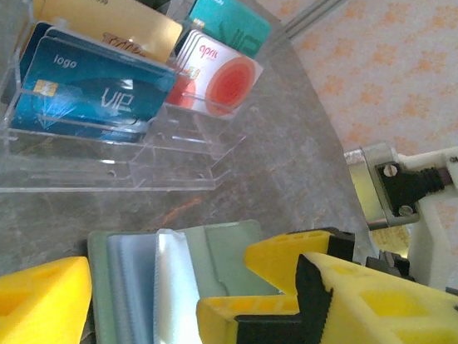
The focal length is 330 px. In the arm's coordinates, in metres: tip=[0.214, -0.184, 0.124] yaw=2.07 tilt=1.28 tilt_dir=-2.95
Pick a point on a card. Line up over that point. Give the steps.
Card: at (223, 17)
Where the gripper would land: (27, 331)
Offset right in the image ~ 0.037 m
Offset up in the image ~ 0.198 m
Image right, in the arm's axes = (cos(yaw), sin(yaw)) = (cos(2.07), sin(2.07)) = (-0.479, 0.878)
Image up, in the arm's axes = (-sin(yaw), cos(yaw)) = (-0.878, -0.479)
Move = offset right * image right + offset up * image up = 0.037 * (-0.479, 0.878) + 0.198 * (-0.878, -0.479) = (-0.192, -0.062) m
Goal = tip + move = (0.214, -0.184) + (-0.192, -0.062) = (0.022, -0.246) m
Length of the move = sqrt((-0.192)**2 + (-0.062)**2) = 0.202 m
Lined up before moving (within 0.02 m)? 0.202 >= 0.02, so no
